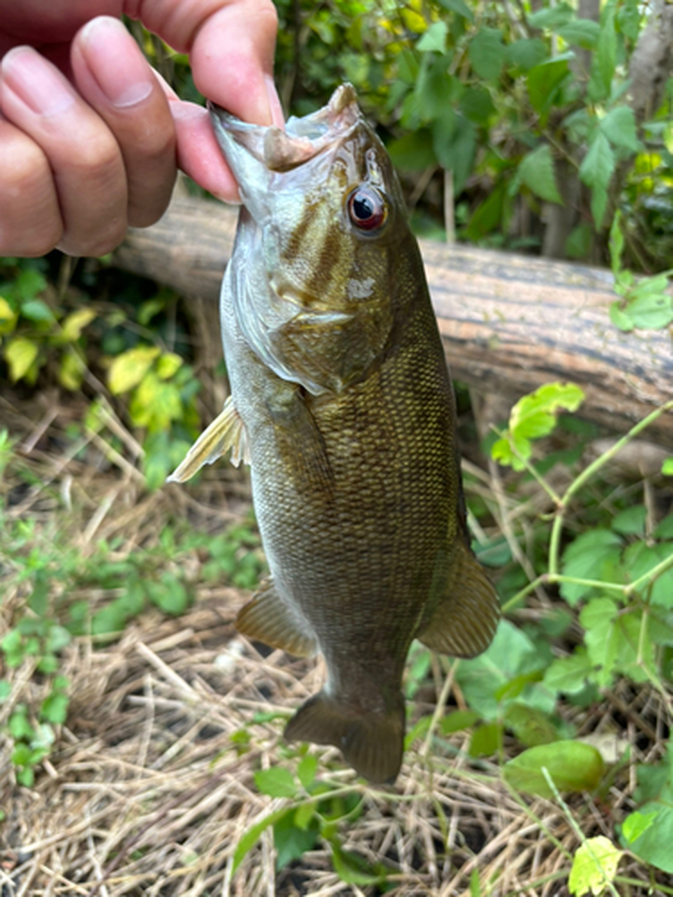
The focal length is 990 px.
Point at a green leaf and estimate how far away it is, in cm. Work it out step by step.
Location: (559, 768)
Endpoints: (503, 774), (603, 763)
Span in pixels = sqrt((603 - 503)^2 + (774 - 763)^2) = 101 px
Physical span: about 4.7 cm
Distance = focal length * physical span / span in pixels = 990 * 4.7 / 101 = 46.1 cm
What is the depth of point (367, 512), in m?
0.391
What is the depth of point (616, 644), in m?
0.461
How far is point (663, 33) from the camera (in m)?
0.571
